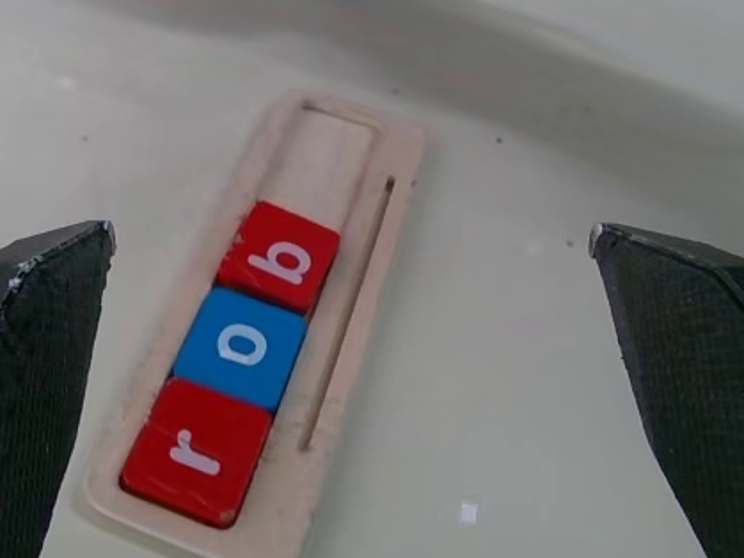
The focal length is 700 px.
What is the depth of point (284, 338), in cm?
20.4
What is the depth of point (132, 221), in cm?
23.5
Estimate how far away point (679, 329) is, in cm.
8.1
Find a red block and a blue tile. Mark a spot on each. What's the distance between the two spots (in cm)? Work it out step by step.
Red block: pixel (197, 448), depth ≈ 18.1 cm
Blue tile: pixel (242, 343), depth ≈ 20.2 cm
Offset in the image plane ≈ 2.5 cm
Depth offset = 20.2 - 18.1 = 2.1 cm
Total distance = sqrt(offset in the image plane^2 + depth offset^2) = sqrt(2.5^2 + 2.1^2) = 3.3 cm
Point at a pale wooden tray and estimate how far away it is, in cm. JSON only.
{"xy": [332, 160], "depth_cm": 25.8}
